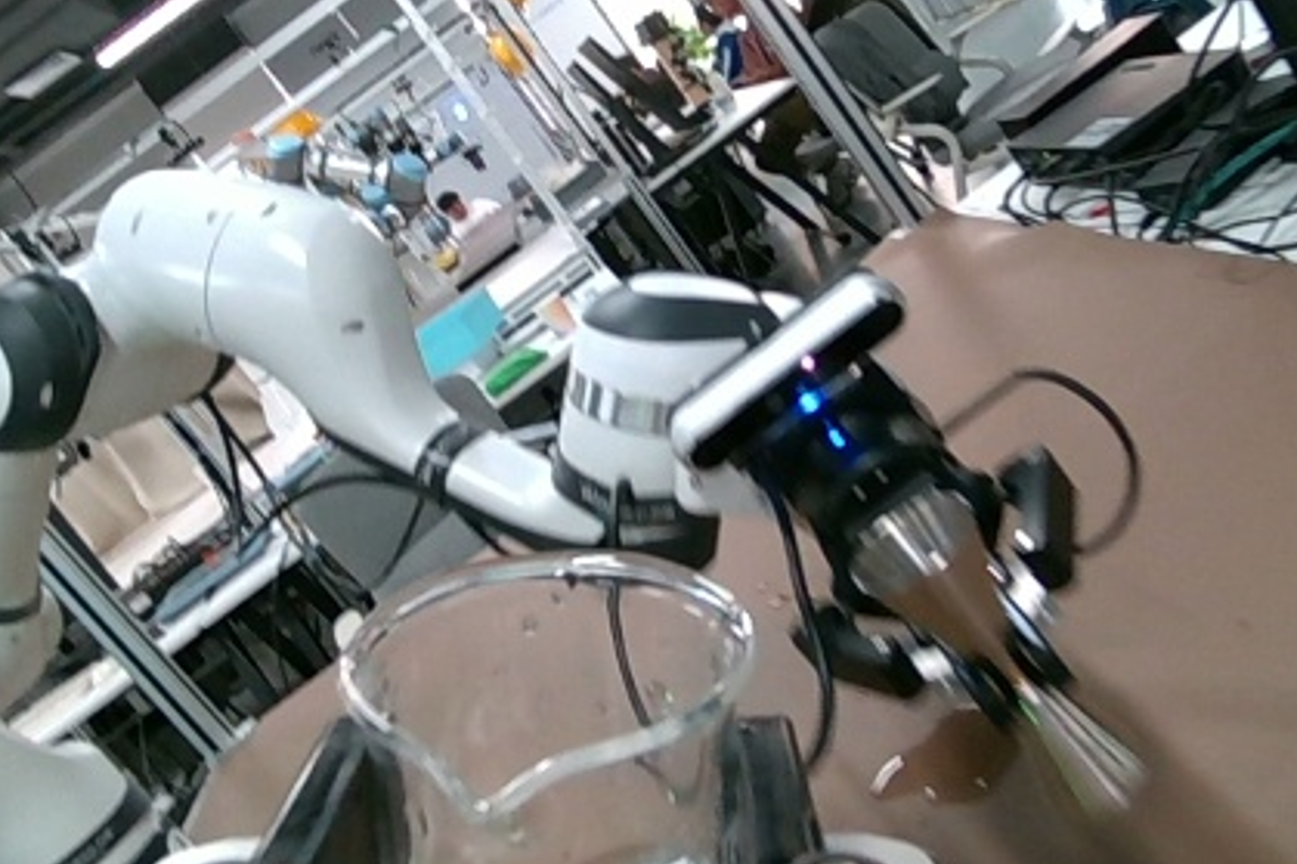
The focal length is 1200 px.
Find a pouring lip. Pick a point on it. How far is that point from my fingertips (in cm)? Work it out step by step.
Where the fingertips would meet: pixel (563, 769), depth ≈ 16.4 cm
Pouring lip: pixel (555, 562), depth ≈ 18.2 cm
Ahead = object depth - fingertip depth = 18.2 - 16.4 = 1.8 cm
Right of the fingertips ≈ -0.2 cm
Down from the fingertips ≈ -2.5 cm
Total distance = sqrt(ahead^2 + right^2 + down^2) = sqrt(1.8^2 + (-0.2)^2 + (-2.5)^2) = 3.1 cm
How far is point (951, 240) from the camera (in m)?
1.425
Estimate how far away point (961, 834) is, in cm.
60.1
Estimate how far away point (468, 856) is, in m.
0.142
